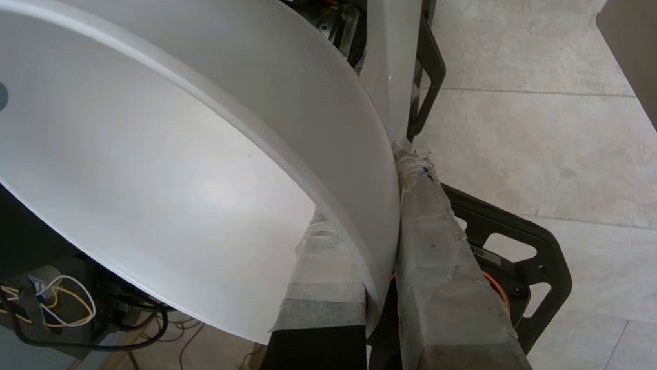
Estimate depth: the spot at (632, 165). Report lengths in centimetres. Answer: 88.4 cm
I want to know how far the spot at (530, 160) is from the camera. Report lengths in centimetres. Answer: 95.7 cm
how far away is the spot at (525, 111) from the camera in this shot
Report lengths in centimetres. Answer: 89.4 cm
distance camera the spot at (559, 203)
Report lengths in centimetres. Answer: 99.5 cm
